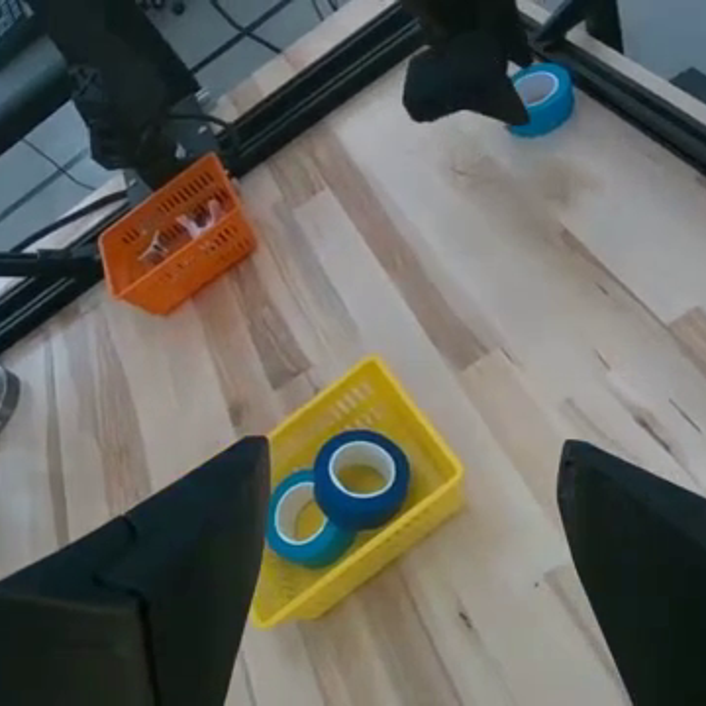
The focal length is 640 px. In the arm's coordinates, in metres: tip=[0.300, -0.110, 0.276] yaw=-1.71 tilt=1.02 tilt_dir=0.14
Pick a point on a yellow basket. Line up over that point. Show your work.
Yellow basket: at (365, 403)
Where the gripper would land: (613, 681)
Error right in the picture ≈ -0.122 m
Error up in the picture ≈ 0.179 m
Picture right, in the arm's axes = (cos(yaw), sin(yaw)) = (cos(-1.71), sin(-1.71)) = (-0.139, -0.990)
Picture up, in the arm's axes = (-sin(yaw), cos(yaw)) = (0.990, -0.139)
Move = error right × picture right + error up × picture up = -0.122 × (-0.139, -0.990) + 0.179 × (0.990, -0.139) = (0.194, 0.096) m
New position = tip + move = (0.300, -0.110) + (0.194, 0.096) = (0.494, -0.014) m
Length of the move = √(0.194² + 0.096²) = 0.216 m
Lined up before moving (within 0.02 m)? 0.216 ≥ 0.02, so no
